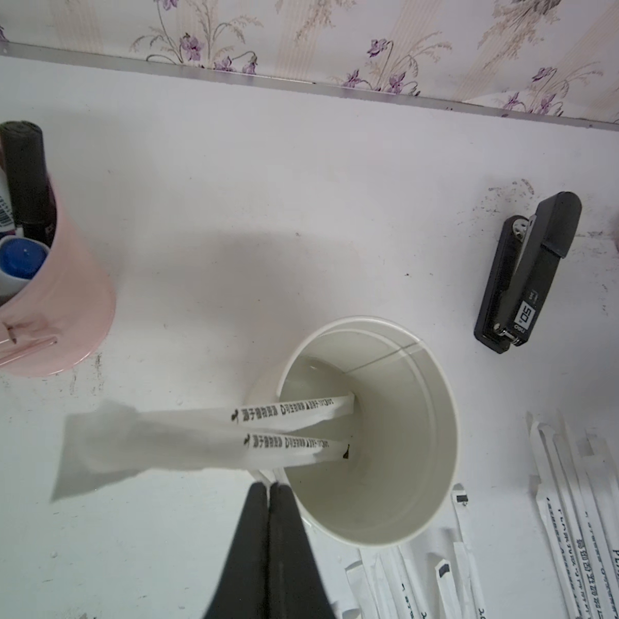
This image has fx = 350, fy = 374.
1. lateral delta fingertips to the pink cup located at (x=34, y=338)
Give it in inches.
4.6 inches left
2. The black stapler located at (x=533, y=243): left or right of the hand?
right
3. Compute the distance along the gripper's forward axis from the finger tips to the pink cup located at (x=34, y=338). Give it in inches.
3.1 inches
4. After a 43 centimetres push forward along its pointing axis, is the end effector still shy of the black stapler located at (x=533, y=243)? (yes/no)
no
